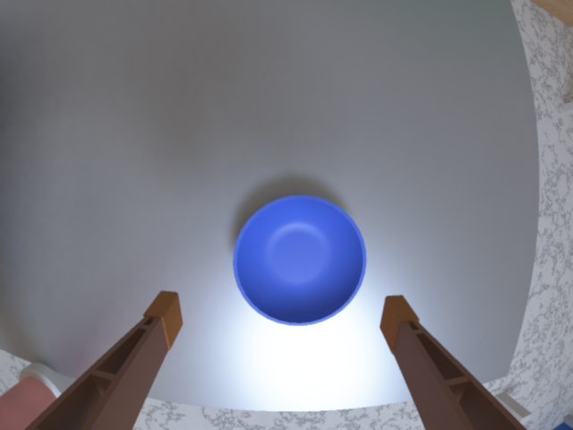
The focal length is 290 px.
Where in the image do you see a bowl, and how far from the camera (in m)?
(299, 261), 0.252 m

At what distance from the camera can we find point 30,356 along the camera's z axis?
24.1 centimetres

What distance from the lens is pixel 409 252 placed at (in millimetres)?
262

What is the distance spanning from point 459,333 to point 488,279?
69 mm

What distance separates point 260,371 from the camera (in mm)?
258

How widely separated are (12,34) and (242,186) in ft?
1.336

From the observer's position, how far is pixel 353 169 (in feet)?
0.839

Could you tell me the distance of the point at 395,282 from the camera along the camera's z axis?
263 mm

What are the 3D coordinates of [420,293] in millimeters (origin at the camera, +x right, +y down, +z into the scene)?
(133, 78, 265)

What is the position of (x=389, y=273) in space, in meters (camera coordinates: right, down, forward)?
(0.098, 0.055, 0.262)

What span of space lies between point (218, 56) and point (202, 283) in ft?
0.691

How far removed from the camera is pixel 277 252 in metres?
0.250

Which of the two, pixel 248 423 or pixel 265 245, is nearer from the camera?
pixel 265 245

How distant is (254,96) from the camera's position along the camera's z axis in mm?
248

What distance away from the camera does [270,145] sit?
0.250m

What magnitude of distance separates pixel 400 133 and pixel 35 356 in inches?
19.47
